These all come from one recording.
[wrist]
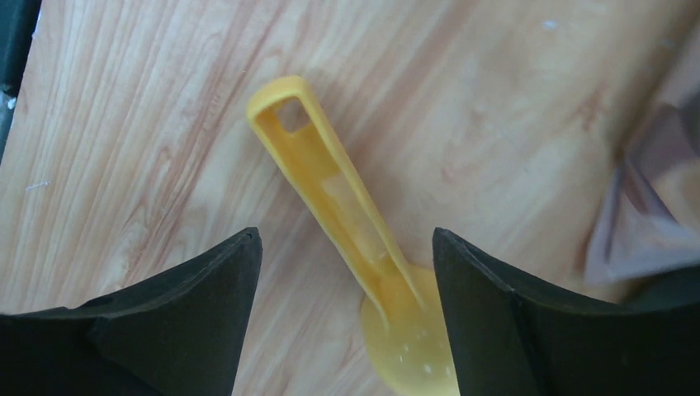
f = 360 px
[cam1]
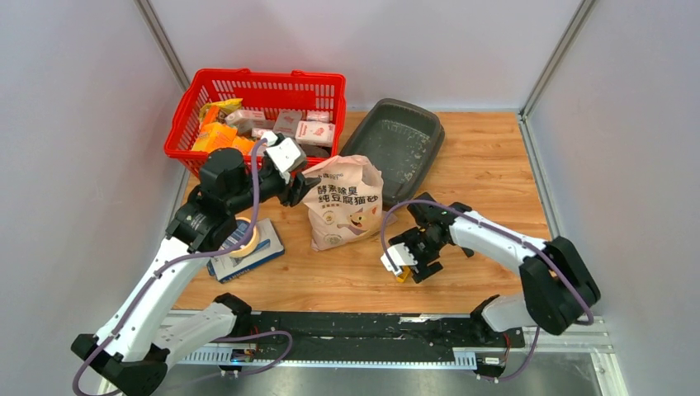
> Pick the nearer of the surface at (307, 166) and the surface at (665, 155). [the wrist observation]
the surface at (307, 166)
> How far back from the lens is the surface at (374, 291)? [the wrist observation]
16.0 centimetres
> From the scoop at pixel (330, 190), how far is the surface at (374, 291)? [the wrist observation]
5.0 centimetres
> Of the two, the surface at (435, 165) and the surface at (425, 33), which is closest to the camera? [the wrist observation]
the surface at (425, 33)
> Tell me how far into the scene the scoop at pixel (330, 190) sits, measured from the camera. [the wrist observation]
15.8 centimetres
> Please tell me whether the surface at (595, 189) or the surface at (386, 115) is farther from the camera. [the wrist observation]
the surface at (595, 189)
